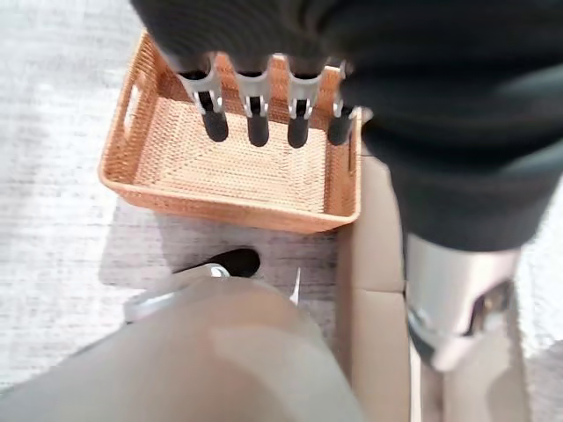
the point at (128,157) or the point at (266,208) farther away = the point at (128,157)
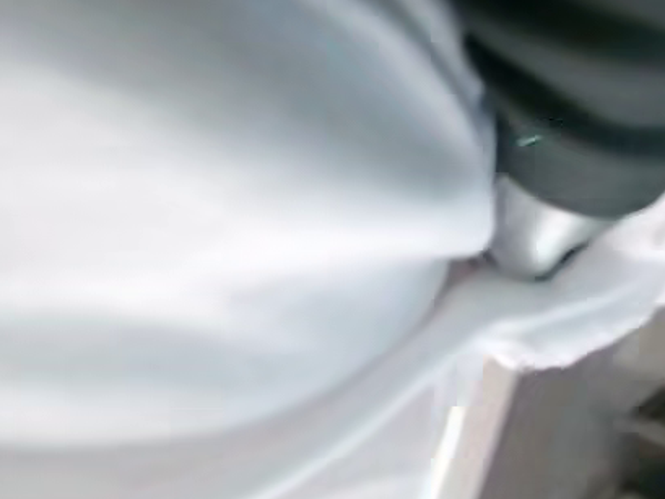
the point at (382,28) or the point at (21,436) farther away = the point at (21,436)
